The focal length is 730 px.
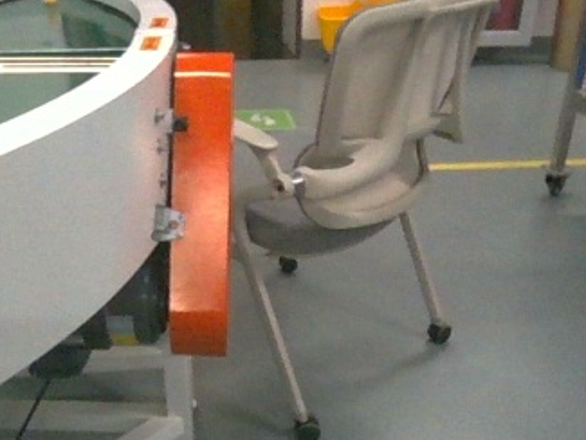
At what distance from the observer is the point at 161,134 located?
987mm

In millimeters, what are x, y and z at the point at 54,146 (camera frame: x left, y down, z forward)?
(239, -73, 735)

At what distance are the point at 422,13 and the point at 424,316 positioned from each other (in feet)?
3.094

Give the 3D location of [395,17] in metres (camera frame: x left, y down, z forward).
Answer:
(-0.161, -0.319, 1.193)

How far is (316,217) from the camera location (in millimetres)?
1367

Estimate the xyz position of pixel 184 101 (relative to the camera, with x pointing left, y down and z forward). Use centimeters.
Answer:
(15.2, -16.3, 103.4)

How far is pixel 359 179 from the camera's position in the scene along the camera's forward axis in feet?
4.321

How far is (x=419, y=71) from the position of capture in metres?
1.323

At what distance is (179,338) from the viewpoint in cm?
102.1

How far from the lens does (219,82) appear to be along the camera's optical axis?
1038 millimetres

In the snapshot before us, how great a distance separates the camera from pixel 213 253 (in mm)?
1026

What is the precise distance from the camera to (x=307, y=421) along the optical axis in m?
1.483

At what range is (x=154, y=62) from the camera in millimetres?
973

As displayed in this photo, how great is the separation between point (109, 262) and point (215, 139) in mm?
259
